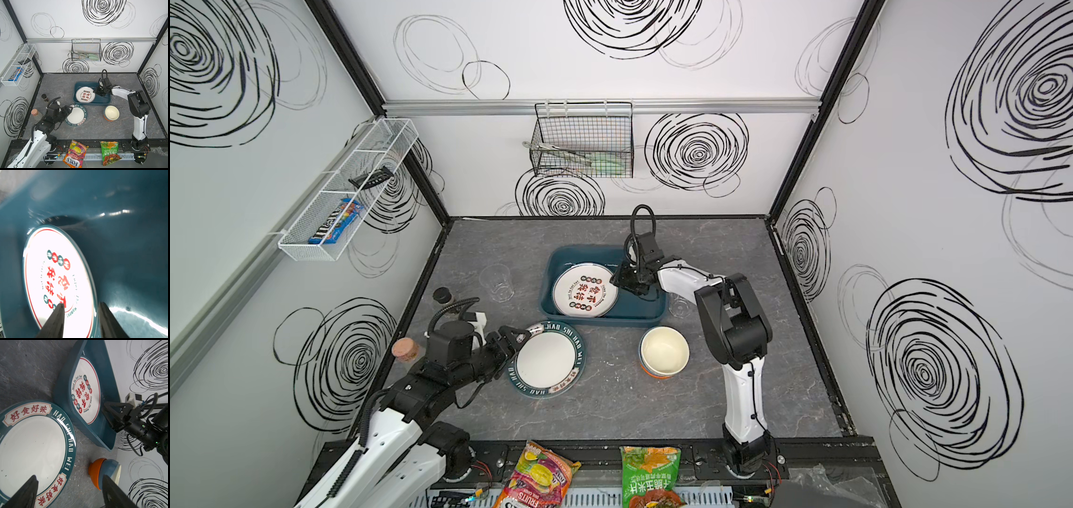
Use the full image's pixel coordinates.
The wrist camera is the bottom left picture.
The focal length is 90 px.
From the hand's current position, the teal-rimmed plate seen at column 26, row 450 is to the left.
The axial distance from the jaws to the teal-rimmed plate seen at column 26, row 450 is 7.4 centimeters.
